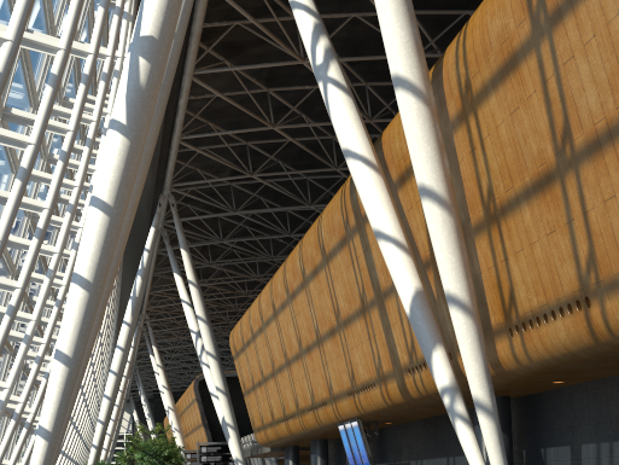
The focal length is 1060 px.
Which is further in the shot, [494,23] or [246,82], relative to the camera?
[246,82]

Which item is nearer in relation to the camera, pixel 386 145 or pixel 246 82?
pixel 386 145

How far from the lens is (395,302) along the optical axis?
70.6 ft

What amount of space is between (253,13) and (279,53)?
3928mm

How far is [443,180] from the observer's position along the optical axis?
1654 centimetres

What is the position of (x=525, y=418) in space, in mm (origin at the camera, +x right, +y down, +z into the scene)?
(4208, 3603, 20337)

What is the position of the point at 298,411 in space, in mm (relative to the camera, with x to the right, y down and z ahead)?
(-355, 5773, 34075)

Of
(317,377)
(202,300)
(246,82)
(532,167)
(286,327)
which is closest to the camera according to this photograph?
(532,167)

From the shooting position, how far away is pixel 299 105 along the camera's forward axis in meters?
46.4

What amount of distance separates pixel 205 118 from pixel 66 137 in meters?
31.9

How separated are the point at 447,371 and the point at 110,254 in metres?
6.25

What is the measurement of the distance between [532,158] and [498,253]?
2135 millimetres

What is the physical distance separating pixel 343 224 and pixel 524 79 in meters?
10.2

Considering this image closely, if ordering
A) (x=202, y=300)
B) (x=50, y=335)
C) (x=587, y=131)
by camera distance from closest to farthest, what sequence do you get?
1. (x=587, y=131)
2. (x=50, y=335)
3. (x=202, y=300)

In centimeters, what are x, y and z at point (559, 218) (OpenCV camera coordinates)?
(325, -18, 1388)

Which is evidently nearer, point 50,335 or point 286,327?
point 50,335

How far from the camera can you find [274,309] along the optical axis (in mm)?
33986

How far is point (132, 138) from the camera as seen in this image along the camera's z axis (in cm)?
1569

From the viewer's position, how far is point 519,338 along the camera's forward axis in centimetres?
1589

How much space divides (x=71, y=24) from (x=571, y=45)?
5.69 m

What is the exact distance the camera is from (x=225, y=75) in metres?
41.7

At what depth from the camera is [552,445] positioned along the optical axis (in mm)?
19062

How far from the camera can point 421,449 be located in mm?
27099
